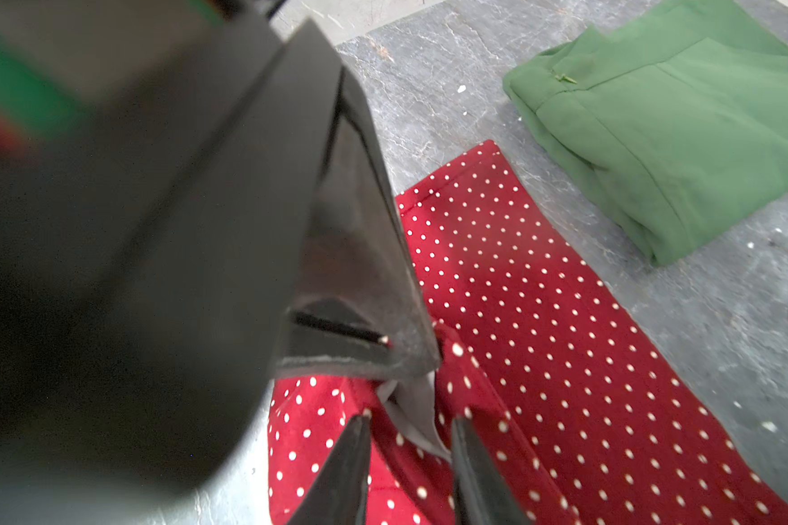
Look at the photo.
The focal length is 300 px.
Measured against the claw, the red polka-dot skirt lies right.
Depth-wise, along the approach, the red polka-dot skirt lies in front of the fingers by 2.0 inches.
